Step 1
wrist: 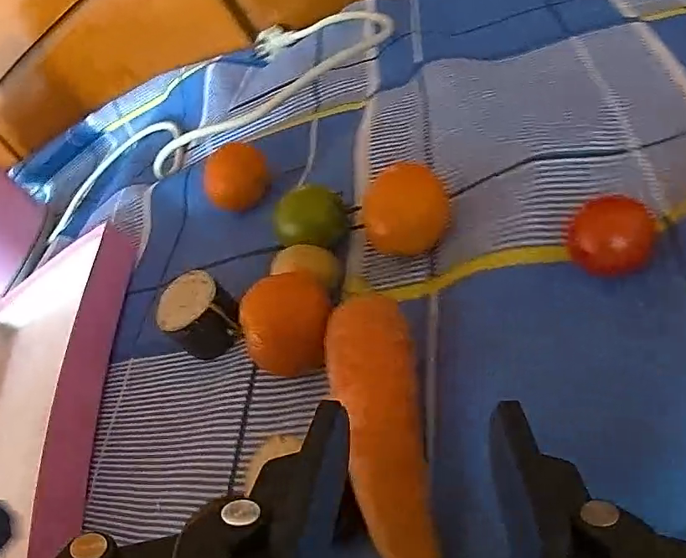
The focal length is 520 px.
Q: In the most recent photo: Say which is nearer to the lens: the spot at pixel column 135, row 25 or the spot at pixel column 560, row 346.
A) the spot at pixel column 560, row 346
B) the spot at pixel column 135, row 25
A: A
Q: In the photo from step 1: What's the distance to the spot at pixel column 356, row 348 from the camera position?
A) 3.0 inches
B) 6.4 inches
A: B
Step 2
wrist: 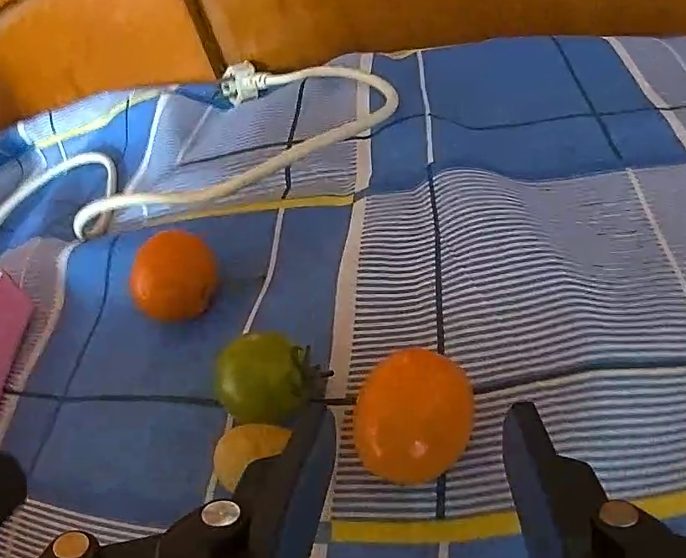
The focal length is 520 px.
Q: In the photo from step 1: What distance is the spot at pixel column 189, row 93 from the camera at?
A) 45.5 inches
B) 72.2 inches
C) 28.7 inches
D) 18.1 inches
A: D
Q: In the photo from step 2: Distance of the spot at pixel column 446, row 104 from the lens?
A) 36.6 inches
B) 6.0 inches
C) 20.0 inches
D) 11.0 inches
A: D
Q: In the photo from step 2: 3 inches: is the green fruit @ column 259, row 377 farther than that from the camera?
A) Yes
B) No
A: A
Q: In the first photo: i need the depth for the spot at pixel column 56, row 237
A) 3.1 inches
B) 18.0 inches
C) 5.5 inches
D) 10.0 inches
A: B
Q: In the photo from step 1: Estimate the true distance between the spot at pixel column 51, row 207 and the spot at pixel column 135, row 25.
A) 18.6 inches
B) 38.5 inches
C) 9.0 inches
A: C
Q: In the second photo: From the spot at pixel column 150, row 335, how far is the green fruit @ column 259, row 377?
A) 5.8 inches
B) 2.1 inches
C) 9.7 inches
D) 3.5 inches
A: D
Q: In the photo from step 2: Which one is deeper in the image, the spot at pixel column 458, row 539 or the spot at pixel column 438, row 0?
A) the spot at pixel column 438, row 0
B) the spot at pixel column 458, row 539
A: A
